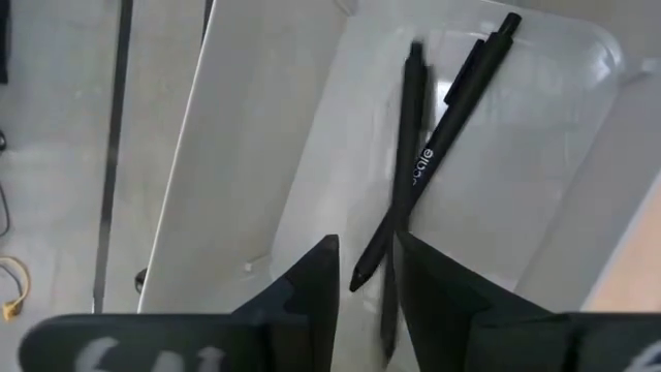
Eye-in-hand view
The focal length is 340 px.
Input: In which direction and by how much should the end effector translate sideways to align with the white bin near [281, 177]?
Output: Left: 39 mm
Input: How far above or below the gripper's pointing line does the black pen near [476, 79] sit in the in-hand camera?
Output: Up: 51 mm
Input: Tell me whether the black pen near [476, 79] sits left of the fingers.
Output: No
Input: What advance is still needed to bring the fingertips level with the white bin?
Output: Approximately 78 mm
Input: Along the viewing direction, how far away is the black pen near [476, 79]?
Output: Approximately 149 mm
